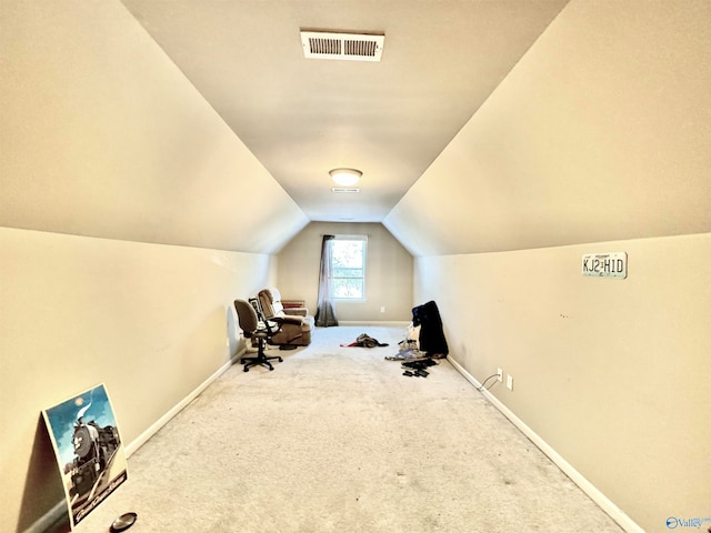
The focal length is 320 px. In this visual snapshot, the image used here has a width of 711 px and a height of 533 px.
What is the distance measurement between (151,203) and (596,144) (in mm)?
2521

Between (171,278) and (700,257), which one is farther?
(171,278)

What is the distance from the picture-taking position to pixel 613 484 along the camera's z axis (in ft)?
5.56

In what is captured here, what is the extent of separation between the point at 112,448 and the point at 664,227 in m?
3.12

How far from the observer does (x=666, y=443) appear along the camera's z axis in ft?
4.72

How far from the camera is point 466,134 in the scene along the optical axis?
219 centimetres

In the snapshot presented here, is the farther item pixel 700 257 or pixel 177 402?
pixel 177 402

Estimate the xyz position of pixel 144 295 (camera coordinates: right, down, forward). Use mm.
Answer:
(-1608, 225, 2408)

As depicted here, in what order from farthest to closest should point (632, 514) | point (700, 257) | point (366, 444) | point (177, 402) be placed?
point (177, 402)
point (366, 444)
point (632, 514)
point (700, 257)

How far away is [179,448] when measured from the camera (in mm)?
2316

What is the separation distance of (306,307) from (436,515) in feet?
18.7

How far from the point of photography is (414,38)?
1337 millimetres

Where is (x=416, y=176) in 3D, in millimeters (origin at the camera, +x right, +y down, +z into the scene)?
(643, -961, 3348)

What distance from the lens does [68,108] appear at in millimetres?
1229

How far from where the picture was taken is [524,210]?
2205 mm

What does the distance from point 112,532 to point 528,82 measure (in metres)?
2.99

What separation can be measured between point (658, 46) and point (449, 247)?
11.2 ft

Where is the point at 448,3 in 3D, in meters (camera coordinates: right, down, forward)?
(0.34, -0.96, 1.16)

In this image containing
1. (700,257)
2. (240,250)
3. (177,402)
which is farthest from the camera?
(240,250)

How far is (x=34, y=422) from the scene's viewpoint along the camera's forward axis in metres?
1.56

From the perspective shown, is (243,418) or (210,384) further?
(210,384)

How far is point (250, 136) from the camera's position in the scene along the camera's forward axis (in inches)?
93.1

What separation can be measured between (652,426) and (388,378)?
8.47 ft
